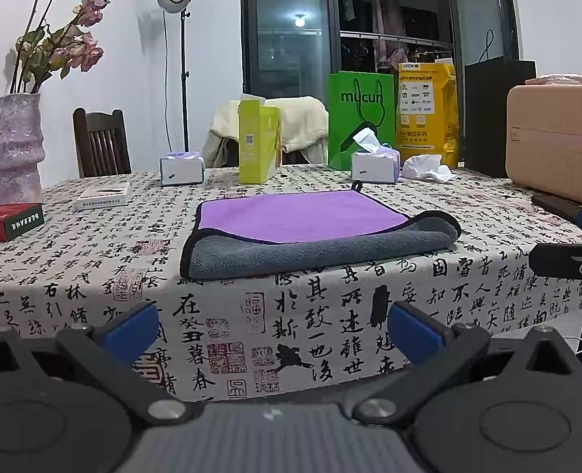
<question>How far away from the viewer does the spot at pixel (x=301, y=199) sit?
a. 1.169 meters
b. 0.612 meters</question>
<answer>b</answer>
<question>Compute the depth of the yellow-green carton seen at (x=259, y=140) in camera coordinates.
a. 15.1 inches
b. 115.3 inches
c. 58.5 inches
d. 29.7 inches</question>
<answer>d</answer>
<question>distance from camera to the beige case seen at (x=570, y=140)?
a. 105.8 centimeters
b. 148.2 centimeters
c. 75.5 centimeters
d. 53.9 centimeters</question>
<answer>d</answer>
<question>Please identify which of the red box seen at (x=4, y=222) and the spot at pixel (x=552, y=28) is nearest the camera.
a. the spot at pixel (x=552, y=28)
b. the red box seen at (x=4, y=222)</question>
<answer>b</answer>
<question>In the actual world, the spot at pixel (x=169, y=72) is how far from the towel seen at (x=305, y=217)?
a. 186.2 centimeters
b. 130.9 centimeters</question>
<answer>a</answer>
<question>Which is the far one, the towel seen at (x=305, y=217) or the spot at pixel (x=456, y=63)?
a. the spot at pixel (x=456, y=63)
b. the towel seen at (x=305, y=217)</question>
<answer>a</answer>
